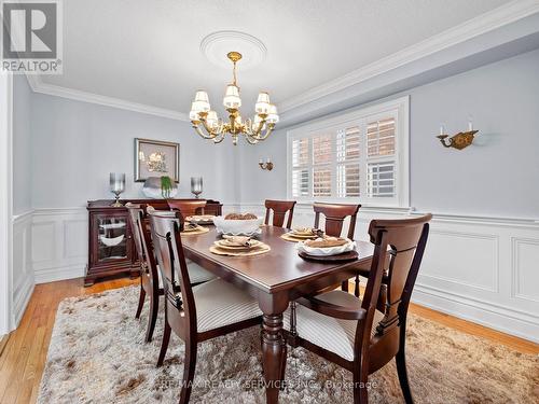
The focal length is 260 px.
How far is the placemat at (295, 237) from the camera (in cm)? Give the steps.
Endpoints: (281, 235), (312, 238)
True span: about 23.6 cm
Apparent span = sqrt((312 - 281)^2 + (238 - 235)^2) = 31 px
Depth = focal length * true span / apparent span = 260 * 23.6 / 31 = 197.9 cm
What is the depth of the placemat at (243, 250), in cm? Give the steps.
Endpoints: (209, 249), (270, 249)
True span: about 34.9 cm
Apparent span = 270 - 209 = 61 px
Depth = focal length * true span / apparent span = 260 * 34.9 / 61 = 148.8 cm
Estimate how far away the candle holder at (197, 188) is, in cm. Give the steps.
Endpoints: (196, 176), (196, 198)
True span: about 36.0 cm
Apparent span = 198 - 176 = 22 px
Depth = focal length * true span / apparent span = 260 * 36.0 / 22 = 425.5 cm
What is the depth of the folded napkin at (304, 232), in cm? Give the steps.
Endpoints: (290, 231), (314, 231)
True span: about 18.5 cm
Apparent span = 314 - 290 = 24 px
Depth = focal length * true span / apparent span = 260 * 18.5 / 24 = 200.4 cm
